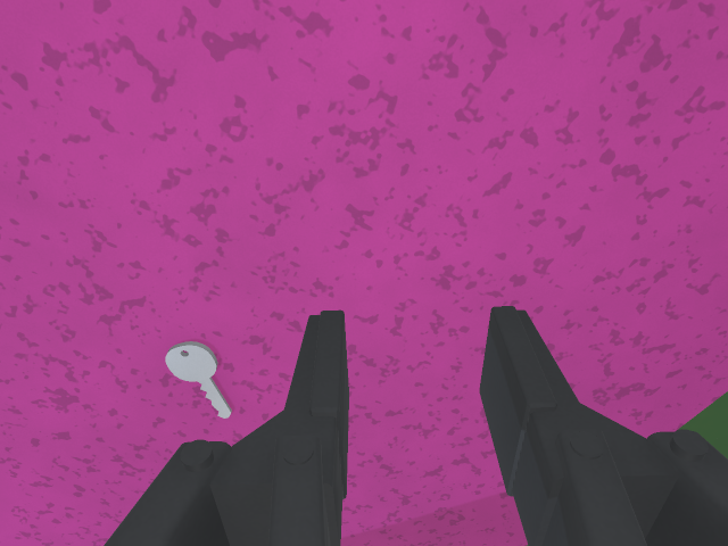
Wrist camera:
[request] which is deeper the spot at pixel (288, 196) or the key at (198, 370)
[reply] My answer is the key at (198, 370).
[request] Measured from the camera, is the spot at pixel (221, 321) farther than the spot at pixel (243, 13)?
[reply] yep
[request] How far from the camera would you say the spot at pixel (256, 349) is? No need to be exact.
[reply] Roughly 245 mm from the viewpoint.
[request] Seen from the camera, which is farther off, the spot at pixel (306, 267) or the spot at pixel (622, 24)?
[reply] The spot at pixel (306, 267) is deeper.
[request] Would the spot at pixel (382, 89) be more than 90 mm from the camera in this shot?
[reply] yep
